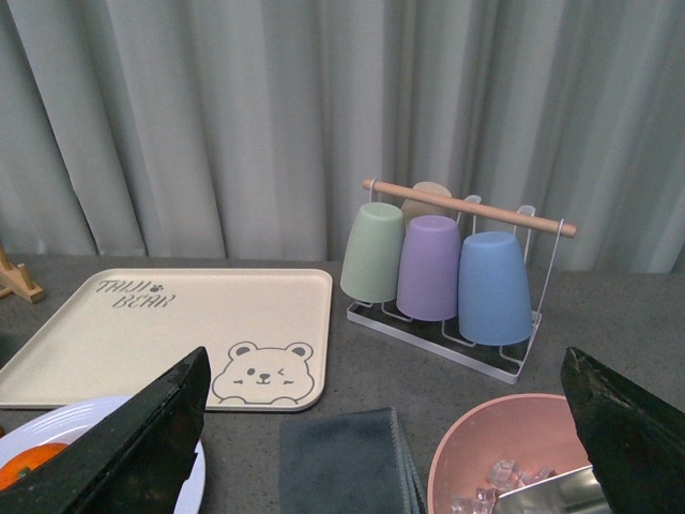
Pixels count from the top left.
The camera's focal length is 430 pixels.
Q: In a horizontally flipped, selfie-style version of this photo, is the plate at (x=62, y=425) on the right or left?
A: Right.
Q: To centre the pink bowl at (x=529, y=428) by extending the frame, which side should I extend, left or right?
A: Right.
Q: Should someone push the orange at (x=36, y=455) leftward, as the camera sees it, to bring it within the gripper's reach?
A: No.
